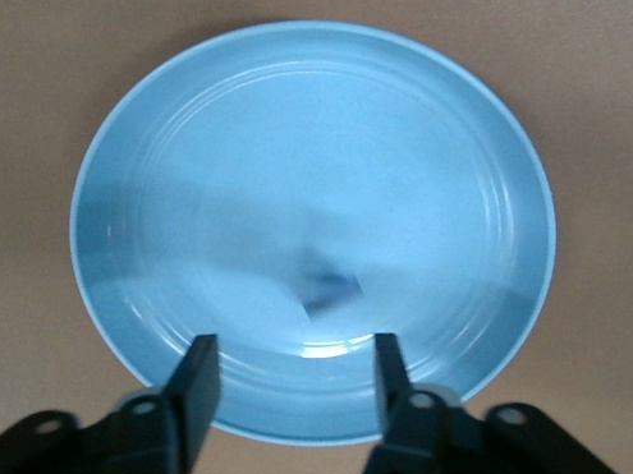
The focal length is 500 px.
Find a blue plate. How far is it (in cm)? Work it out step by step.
Pixel: (307, 187)
Edge pixels: (96, 324), (527, 136)
Size in the image = √((527 − 96)² + (324 − 136)²) = 470 px
Real size ≈ 19.5 cm
Depth = focal length × real size ÷ size in the image = 500 × 19.5 ÷ 470 = 20.7 cm
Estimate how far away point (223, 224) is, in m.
0.221
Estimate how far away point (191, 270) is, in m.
0.229
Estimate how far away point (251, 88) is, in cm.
19.6
